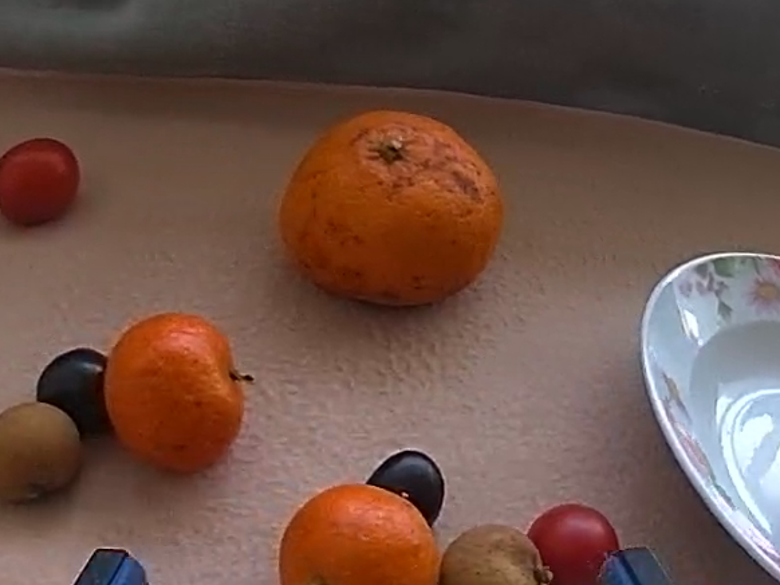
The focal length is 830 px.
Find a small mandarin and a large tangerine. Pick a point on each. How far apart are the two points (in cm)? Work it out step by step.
Small mandarin: pixel (359, 564), depth ≈ 17.4 cm
Large tangerine: pixel (390, 208), depth ≈ 25.0 cm
Difference across the image ≈ 9.0 cm
Depth difference = 25.0 - 17.4 = 7.6 cm
Total distance = sqrt(difference across the image^2 + depth difference^2) = sqrt(9.0^2 + 7.6^2) = 11.8 cm
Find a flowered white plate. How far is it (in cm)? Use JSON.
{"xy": [739, 369], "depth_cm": 27.9}
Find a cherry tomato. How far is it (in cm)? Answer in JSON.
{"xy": [574, 533], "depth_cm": 20.3}
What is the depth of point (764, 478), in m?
0.248
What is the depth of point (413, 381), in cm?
26.0
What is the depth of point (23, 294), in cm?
25.5
